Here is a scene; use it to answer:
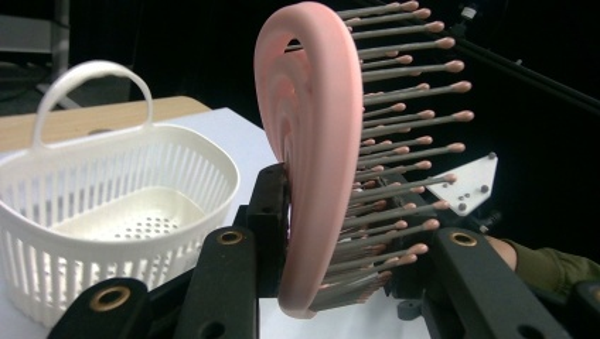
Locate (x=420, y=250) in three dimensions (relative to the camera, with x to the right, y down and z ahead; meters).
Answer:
(0.030, 0.020, 0.075)

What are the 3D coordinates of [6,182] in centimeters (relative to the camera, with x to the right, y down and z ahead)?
(-17.6, 0.8, 18.3)

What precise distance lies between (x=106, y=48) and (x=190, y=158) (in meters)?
2.22

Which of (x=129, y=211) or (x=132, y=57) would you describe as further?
(x=132, y=57)

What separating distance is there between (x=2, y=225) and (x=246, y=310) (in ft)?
0.61

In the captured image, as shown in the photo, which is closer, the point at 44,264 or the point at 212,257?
the point at 212,257

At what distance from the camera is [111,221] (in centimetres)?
28.0

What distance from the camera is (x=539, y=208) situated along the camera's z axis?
44.33 inches

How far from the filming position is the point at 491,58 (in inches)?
42.12

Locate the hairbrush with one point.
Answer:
(312,141)

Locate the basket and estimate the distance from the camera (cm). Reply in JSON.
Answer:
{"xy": [106, 205], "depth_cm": 27.0}

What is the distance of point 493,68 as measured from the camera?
1075 mm

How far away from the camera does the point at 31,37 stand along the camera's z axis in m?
1.40

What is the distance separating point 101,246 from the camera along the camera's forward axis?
16.1cm

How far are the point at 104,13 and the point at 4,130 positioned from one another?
196.8cm

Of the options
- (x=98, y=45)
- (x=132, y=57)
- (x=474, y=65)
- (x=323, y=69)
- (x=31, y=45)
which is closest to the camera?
(x=323, y=69)

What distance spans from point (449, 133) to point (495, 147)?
16.9cm

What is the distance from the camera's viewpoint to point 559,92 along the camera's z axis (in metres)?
1.03

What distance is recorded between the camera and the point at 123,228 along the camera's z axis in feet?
0.95
